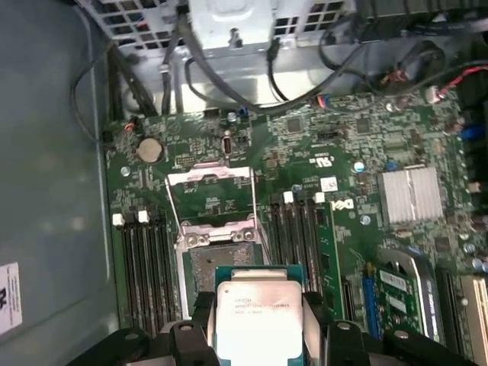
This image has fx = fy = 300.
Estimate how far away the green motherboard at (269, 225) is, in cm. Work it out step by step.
Physical span ≈ 29.8 cm
Endpoints: (113, 240), (471, 208)
Span in the image = sqrt((471 - 113)^2 + (240 - 208)^2) = 359 px
Distance = focal length * physical span / span in the image = 300 * 29.8 / 359 = 24.9 cm
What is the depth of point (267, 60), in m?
0.271
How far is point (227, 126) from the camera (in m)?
0.257
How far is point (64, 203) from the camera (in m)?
0.194
